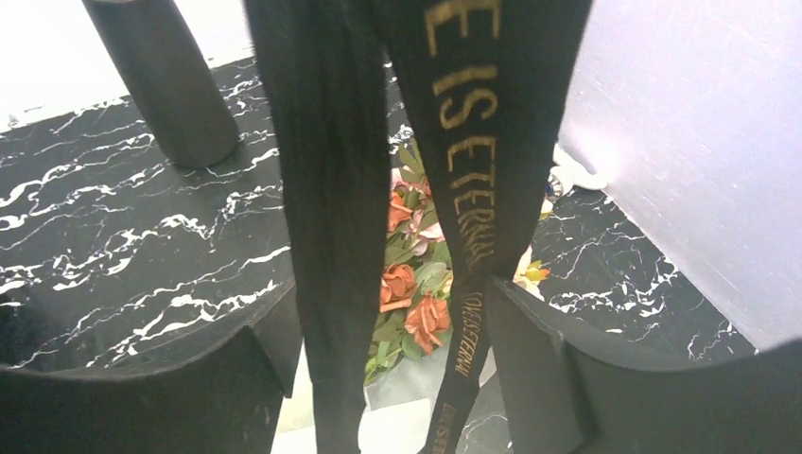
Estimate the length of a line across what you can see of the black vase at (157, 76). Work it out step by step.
Real span ≈ 8.5 cm
Edges: (129, 91), (201, 54)
Apparent span = √((201 - 129)² + (91 - 54)²) = 81 px
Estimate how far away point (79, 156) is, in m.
0.533
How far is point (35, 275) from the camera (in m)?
0.446
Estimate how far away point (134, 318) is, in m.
0.427
